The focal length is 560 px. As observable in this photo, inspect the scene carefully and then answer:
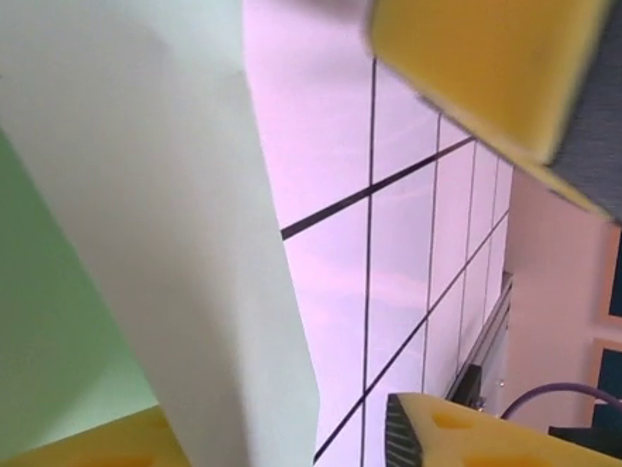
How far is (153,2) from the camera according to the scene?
0.378 ft

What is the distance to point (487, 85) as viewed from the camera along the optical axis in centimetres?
9.4

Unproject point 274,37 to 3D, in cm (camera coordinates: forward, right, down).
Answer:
(15.8, -1.1, -5.6)

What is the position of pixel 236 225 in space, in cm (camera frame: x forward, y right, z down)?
(14.9, -2.0, -0.2)

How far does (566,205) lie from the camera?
0.629 metres

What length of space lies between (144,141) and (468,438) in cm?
8.5

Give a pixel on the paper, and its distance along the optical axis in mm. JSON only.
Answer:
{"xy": [66, 154], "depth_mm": 101}

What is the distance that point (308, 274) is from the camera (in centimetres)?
19.8

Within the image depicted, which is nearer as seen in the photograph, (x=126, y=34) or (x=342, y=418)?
(x=126, y=34)

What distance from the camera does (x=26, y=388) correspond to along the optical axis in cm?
10.3

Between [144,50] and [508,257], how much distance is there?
0.632 meters

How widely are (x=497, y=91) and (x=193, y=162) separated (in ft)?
0.234

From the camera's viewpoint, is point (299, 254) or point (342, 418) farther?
point (342, 418)

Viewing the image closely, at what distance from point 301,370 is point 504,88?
5.19 inches

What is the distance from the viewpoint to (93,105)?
106 millimetres

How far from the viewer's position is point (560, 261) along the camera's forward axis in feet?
2.160

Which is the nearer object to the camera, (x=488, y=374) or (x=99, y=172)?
(x=99, y=172)

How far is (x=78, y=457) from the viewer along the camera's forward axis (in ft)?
0.231
